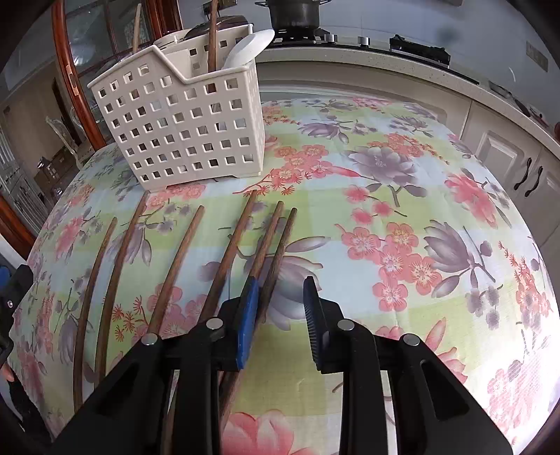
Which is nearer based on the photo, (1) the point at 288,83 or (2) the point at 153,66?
(2) the point at 153,66

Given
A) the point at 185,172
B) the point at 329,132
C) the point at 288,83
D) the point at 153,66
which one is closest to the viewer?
the point at 153,66

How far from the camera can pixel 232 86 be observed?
0.13 meters

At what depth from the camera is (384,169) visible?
0.20m

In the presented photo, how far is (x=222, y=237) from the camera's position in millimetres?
166

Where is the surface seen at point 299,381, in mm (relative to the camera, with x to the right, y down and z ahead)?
(10, 83, 99)

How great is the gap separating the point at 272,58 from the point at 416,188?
21.48 inches

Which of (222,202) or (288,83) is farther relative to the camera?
(288,83)

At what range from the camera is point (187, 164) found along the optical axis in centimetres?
19.0

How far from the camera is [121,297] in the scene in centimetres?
13.7

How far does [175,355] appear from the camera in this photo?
0.204 feet

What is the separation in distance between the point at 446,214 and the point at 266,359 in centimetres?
19.2

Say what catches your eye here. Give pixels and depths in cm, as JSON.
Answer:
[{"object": "rack", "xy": [182, 130], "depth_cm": 15.9}]

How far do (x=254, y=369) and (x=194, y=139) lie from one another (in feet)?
0.60

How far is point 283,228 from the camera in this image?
0.17m

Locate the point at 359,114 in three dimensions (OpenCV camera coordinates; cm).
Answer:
(12.6, -18.7, 29.5)

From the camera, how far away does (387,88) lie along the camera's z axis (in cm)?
41.9

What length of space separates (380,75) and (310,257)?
1.744ft
